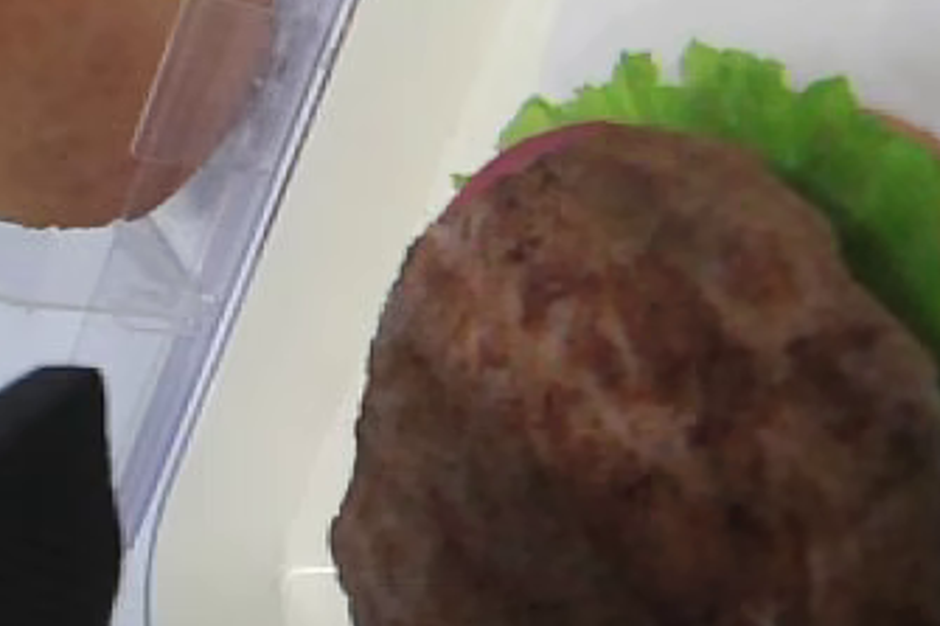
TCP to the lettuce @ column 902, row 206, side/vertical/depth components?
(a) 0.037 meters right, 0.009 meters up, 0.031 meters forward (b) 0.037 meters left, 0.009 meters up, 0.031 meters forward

(a)

